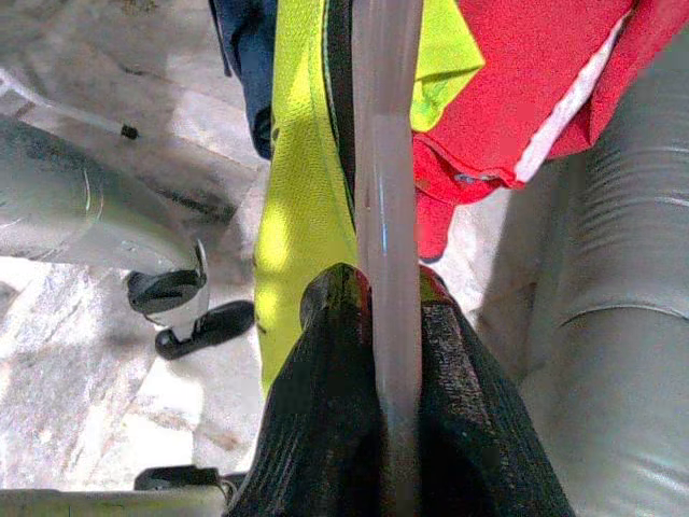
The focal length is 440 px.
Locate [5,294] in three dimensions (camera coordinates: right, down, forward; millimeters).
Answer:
(-632, 73, 805)

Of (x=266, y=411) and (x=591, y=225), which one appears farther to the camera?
(x=591, y=225)

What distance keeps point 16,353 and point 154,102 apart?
0.611m

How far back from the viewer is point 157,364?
75.5 centimetres

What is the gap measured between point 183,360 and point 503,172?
606mm

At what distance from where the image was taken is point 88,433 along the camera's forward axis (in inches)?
27.85

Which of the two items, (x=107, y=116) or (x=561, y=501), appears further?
(x=107, y=116)

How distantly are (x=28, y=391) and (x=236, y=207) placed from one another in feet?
1.602

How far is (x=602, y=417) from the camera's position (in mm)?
410

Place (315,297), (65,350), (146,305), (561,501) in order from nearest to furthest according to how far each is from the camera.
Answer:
(561,501)
(315,297)
(146,305)
(65,350)

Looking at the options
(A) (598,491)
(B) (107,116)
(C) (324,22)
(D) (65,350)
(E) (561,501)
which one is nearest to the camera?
(E) (561,501)

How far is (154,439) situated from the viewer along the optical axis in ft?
2.317

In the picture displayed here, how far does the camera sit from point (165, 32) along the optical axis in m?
1.120

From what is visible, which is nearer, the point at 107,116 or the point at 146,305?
the point at 146,305

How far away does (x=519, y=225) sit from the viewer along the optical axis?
911mm

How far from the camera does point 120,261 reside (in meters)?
0.404

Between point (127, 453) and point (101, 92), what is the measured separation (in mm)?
816

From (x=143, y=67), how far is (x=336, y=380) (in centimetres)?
122.3

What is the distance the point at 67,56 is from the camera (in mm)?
1072

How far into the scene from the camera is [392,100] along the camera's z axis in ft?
0.220

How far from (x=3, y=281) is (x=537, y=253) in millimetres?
1048

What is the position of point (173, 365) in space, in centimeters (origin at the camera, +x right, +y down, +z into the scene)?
(-29.7, 19.4, 75.6)

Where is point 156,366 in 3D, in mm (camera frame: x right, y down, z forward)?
(-327, 195, 754)
